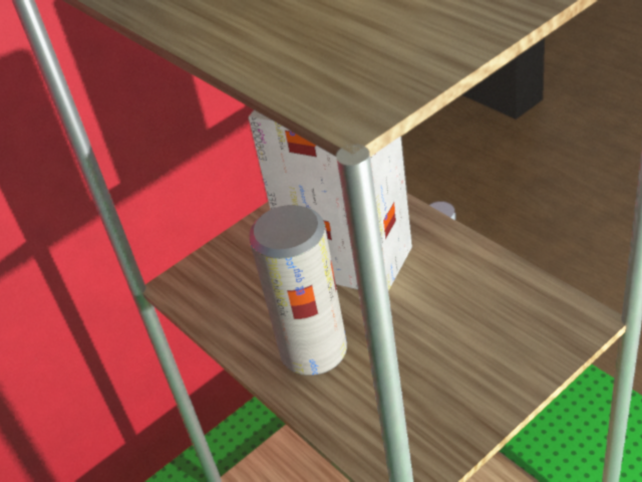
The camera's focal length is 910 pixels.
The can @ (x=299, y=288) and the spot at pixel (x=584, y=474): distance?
Approx. 48.7 cm
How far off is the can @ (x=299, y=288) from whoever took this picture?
Approx. 63.3 cm
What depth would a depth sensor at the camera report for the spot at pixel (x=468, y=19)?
Approx. 45.5 cm
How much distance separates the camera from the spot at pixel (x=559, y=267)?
Approx. 202.4 cm
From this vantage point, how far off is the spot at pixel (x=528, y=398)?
Approx. 66.0 cm
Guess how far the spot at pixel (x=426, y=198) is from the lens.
Approx. 225.2 cm
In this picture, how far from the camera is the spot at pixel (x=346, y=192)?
Approx. 39.7 cm
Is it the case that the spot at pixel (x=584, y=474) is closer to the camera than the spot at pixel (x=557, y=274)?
Yes
